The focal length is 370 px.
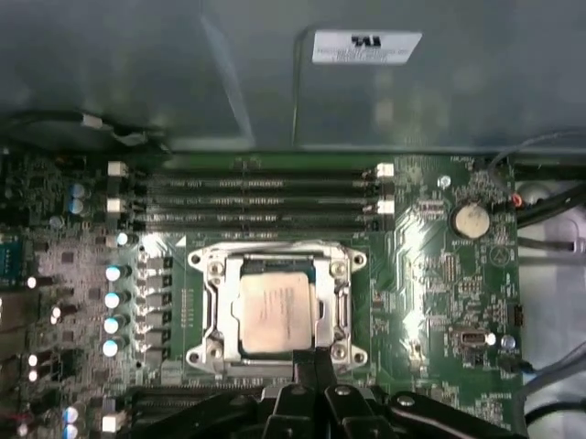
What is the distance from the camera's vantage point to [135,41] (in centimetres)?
10.7

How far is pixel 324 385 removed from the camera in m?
0.120

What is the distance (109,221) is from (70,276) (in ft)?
0.148

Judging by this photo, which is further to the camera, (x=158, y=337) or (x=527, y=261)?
(x=527, y=261)

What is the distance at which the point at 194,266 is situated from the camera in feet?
0.684

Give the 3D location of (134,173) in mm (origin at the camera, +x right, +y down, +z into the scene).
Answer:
(-89, -28, 205)

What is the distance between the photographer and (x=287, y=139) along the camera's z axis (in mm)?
195

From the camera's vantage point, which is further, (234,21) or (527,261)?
(527,261)

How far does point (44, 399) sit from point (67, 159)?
5.14 inches

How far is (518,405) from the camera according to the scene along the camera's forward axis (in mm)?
199

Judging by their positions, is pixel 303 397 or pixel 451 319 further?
pixel 451 319

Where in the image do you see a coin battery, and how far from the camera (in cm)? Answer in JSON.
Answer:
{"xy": [469, 220], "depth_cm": 20.9}

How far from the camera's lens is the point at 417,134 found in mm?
188

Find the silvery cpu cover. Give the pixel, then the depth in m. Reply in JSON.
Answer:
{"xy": [341, 315], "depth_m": 0.203}

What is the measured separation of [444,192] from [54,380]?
0.800ft

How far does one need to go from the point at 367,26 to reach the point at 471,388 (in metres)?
0.204

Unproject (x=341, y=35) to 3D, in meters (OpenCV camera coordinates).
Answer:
(0.014, -0.053, 0.101)

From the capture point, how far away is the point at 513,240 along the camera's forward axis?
0.215m

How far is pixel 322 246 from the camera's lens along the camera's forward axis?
20.9 cm
